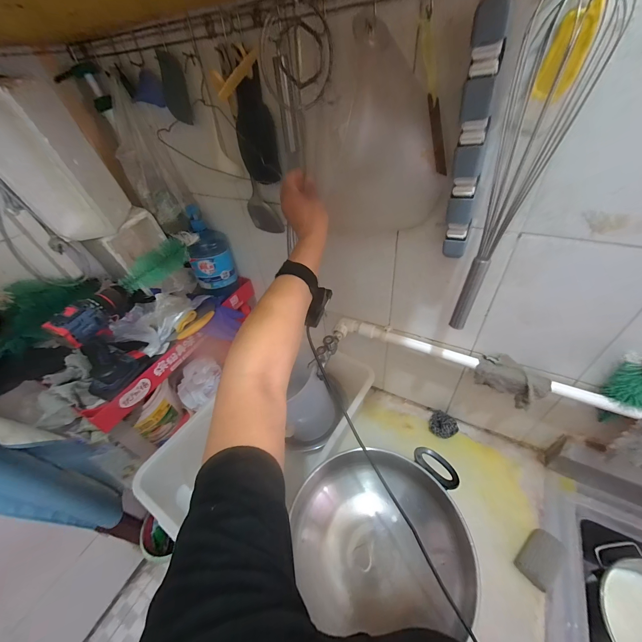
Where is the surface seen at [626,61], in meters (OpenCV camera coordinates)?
(0.328, -0.279, 0.305)

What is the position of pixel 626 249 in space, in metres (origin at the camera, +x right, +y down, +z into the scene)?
(0.434, -0.102, 0.403)

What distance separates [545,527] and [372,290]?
69.1 centimetres

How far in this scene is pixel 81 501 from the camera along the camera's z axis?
2.929 feet

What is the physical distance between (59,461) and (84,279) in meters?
0.545

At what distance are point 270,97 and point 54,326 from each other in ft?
1.803

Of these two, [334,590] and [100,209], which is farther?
[100,209]

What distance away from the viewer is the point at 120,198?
27.59 inches

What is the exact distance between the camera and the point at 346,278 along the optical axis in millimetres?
700

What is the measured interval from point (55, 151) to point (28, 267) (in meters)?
0.334

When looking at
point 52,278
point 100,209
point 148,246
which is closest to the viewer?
point 100,209

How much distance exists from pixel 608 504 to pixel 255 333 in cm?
95.6

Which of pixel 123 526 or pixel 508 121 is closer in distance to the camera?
pixel 508 121

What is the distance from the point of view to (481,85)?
329 millimetres

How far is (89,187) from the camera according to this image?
0.609 meters

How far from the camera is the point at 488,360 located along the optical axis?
0.614 metres

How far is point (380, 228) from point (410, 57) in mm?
254

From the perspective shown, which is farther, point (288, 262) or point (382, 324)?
point (382, 324)

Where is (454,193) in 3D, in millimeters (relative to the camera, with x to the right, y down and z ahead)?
(199, -190, 422)

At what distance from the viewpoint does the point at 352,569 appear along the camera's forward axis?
1.877ft

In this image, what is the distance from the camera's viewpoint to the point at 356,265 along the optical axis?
0.667 meters

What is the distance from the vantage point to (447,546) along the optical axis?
0.548 metres

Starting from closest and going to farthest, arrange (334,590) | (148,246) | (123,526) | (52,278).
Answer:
(334,590), (52,278), (148,246), (123,526)
